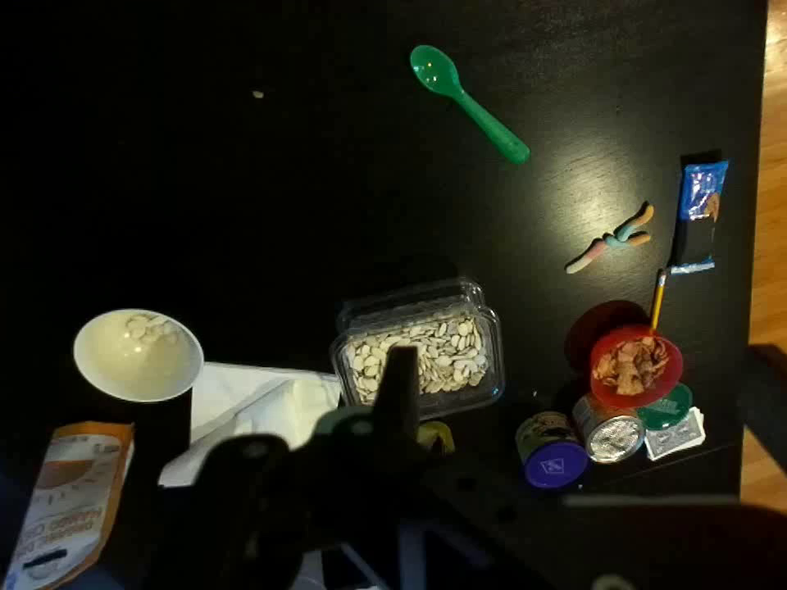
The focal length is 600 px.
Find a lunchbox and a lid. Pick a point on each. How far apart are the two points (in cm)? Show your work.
Lunchbox: pixel (449, 360), depth ≈ 69.8 cm
Lid: pixel (405, 301), depth ≈ 68.1 cm
Gap in the image plane ≈ 8.4 cm
Depth gap = 69.8 - 68.1 = 1.7 cm
Total distance = sqrt(gap in the image plane^2 + depth gap^2) = sqrt(8.4^2 + 1.7^2) = 8.6 cm
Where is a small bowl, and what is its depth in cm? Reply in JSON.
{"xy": [138, 355], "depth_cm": 63.3}
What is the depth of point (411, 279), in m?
0.679
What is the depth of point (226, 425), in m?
0.726
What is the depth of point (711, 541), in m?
0.088
